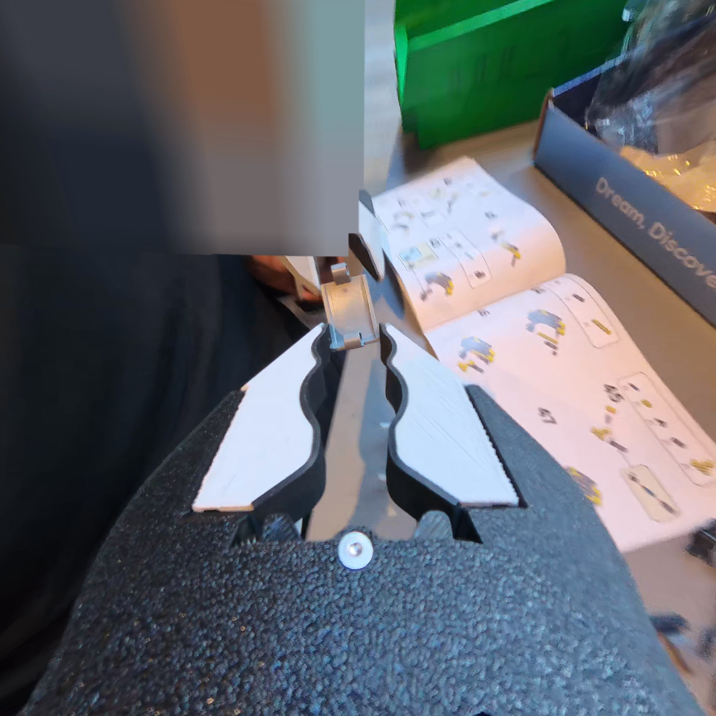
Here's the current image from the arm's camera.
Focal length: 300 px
From where the camera stands, is the point at (458,439) or the point at (422,165) closer?
Answer: The point at (458,439)
Depth ordering question: the point at (446,362) in front of the point at (467,93) relative to the camera?
Answer: Yes
How far back from the lens is the point at (565,109)?
Answer: 266mm
Tell me the distance from the viewpoint to the point at (420,129).
Answer: 340mm
From this vantage point, how far off is the point at (370,278)?
Answer: 309mm
